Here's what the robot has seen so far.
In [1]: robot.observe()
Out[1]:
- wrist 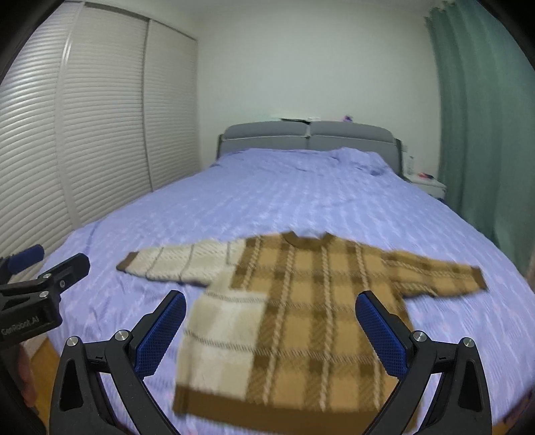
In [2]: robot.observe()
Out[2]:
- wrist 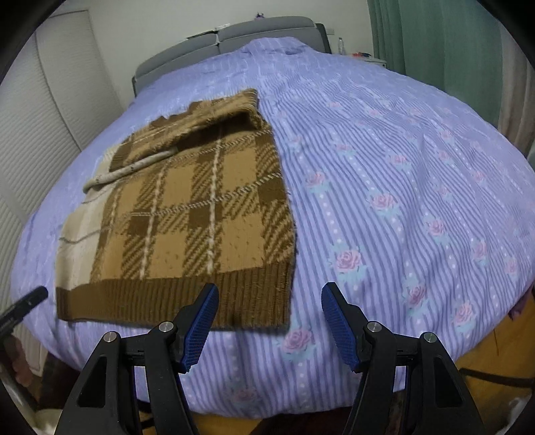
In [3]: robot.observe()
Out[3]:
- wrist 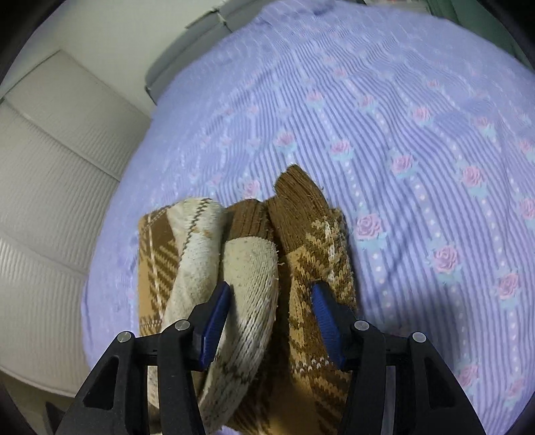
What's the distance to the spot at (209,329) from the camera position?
Approximately 76 mm
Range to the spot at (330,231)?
Approximately 118 mm
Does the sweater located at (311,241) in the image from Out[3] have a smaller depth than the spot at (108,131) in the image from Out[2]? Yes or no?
Yes
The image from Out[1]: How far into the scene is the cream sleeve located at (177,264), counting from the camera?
Approximately 441 mm
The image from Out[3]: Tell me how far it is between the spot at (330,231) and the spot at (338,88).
Approximately 210 mm
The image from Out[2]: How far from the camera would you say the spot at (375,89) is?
Approximately 310 mm
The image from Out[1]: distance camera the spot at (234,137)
Approximately 1955 mm
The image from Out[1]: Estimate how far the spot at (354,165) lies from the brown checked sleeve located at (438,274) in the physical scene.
Approximately 1105 mm
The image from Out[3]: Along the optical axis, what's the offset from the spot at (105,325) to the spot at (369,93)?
Approximately -203 mm
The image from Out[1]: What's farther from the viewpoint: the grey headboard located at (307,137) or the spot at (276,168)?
The grey headboard located at (307,137)
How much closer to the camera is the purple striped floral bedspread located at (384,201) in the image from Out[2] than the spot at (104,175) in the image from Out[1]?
973 mm
